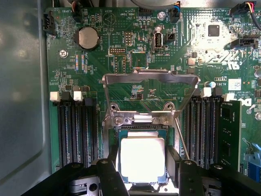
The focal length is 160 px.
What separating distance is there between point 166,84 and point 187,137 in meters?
0.057

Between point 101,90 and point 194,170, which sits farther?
point 101,90

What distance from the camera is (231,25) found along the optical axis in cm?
15.8

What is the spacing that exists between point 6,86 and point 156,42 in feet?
0.401

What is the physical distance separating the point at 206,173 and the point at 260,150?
0.307 feet

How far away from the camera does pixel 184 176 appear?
86mm

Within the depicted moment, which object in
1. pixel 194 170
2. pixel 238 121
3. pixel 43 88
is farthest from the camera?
pixel 43 88

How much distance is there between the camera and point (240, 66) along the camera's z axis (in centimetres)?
16.0

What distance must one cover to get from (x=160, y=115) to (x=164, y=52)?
0.062 m

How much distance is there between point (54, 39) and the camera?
0.508 ft

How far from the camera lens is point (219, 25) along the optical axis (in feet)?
0.516

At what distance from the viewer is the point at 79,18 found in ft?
0.487

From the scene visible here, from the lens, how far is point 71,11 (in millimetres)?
154

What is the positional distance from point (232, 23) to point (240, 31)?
0.035 ft

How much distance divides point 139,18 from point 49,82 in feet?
0.353

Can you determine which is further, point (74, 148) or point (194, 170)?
point (74, 148)

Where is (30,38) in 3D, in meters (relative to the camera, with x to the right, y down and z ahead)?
(-0.085, -0.052, 0.135)

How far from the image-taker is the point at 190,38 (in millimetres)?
157

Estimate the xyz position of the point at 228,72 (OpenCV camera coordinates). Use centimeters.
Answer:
(9.9, -2.8, 16.1)

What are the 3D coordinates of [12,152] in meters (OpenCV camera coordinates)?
(-0.083, 0.037, 0.111)

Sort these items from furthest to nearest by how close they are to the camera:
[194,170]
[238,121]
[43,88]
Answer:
[43,88] > [238,121] > [194,170]

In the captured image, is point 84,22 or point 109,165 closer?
point 109,165

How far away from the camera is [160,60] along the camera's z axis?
158 mm
